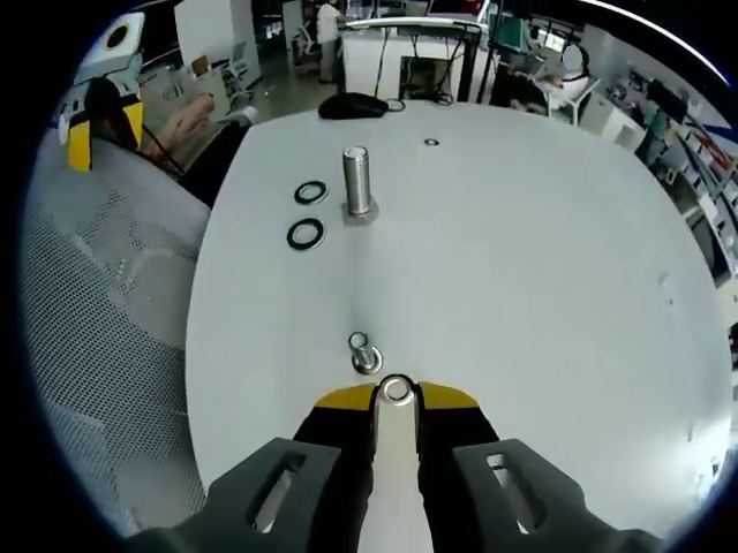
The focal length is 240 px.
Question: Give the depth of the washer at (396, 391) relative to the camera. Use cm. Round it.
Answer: 12 cm.

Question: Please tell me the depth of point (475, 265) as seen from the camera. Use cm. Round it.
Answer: 19 cm.

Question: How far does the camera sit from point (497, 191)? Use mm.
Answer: 240 mm.

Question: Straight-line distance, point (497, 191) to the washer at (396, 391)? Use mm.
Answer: 230 mm.

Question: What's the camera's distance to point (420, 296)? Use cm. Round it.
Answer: 18 cm.

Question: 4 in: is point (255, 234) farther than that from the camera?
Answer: Yes.

